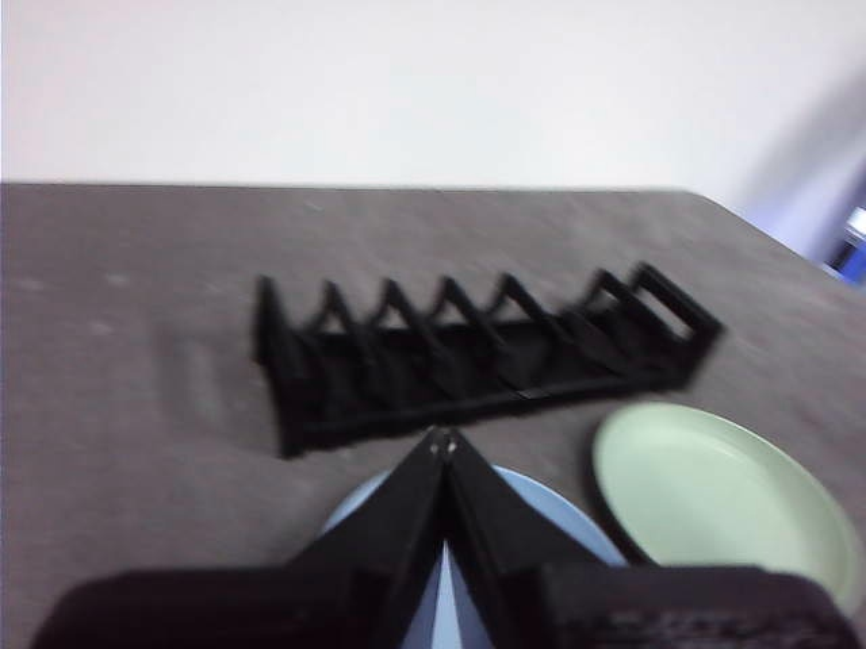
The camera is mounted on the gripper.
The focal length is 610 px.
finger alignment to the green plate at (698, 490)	20.3 cm to the right, 22.3 cm down
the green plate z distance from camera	49.1 cm
